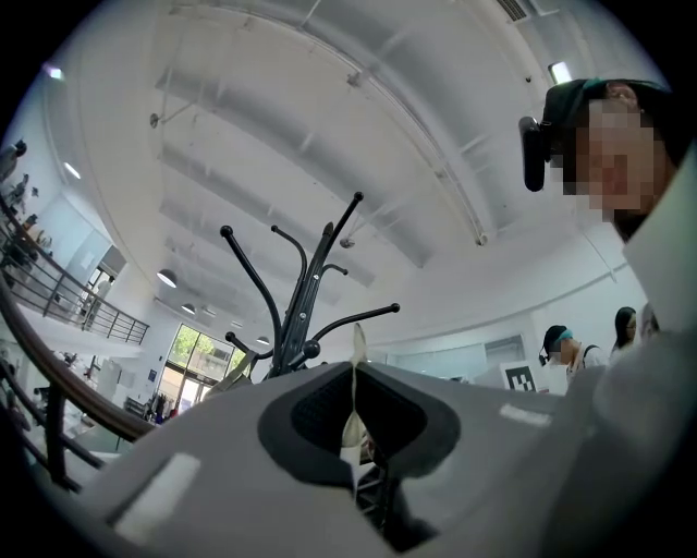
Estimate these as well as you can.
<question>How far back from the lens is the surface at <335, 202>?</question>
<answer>That's 2413 millimeters.</answer>
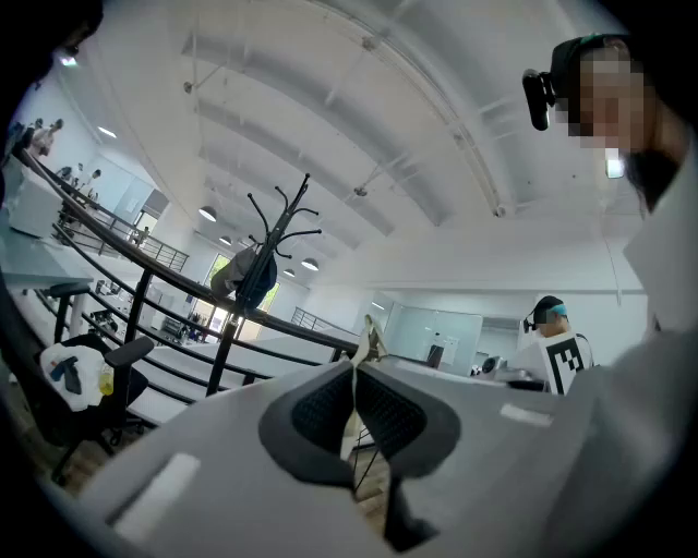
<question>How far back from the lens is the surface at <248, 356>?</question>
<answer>That's 2089 millimeters.</answer>
